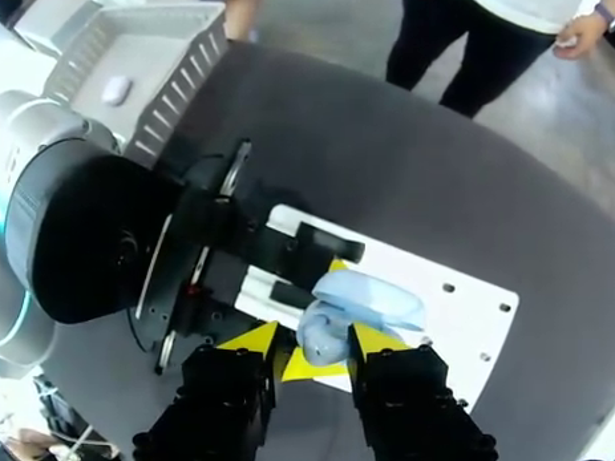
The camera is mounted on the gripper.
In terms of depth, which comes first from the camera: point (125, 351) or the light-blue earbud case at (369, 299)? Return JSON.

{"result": "light-blue earbud case at (369, 299)"}

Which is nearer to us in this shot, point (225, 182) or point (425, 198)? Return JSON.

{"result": "point (225, 182)"}

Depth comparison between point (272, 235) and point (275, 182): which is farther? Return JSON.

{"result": "point (275, 182)"}

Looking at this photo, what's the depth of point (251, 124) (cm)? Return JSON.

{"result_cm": 30.4}

